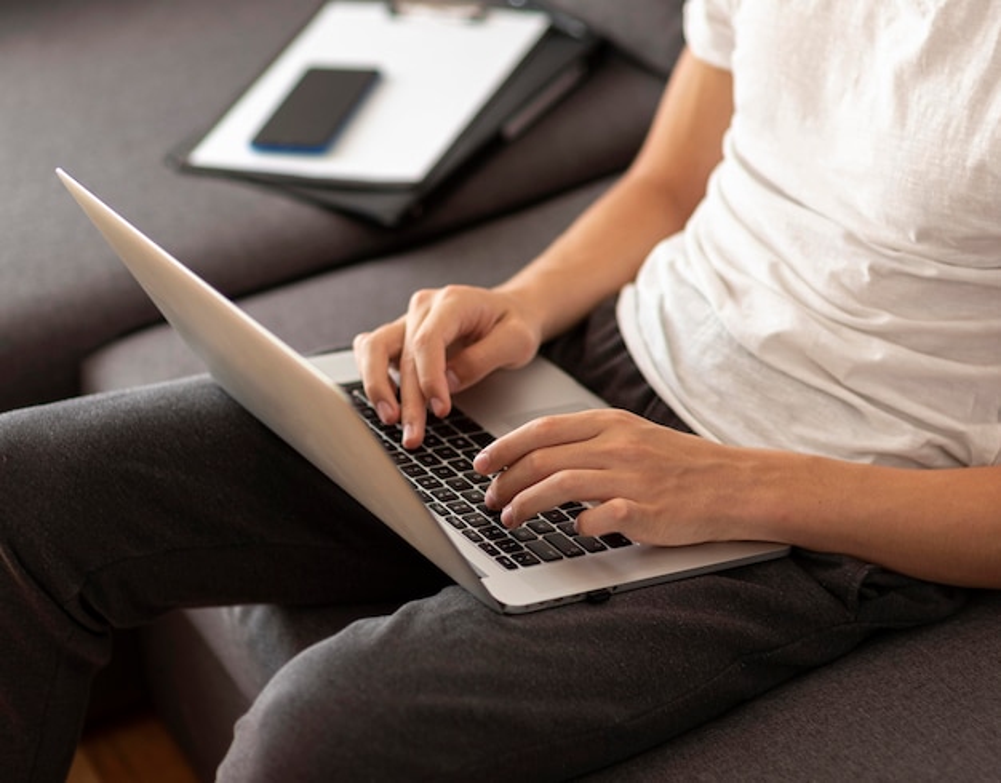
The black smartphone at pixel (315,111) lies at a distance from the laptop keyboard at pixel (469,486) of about 68.1 centimeters.
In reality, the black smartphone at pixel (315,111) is 6.0 centimeters wide.
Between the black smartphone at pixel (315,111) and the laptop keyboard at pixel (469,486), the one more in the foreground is the laptop keyboard.
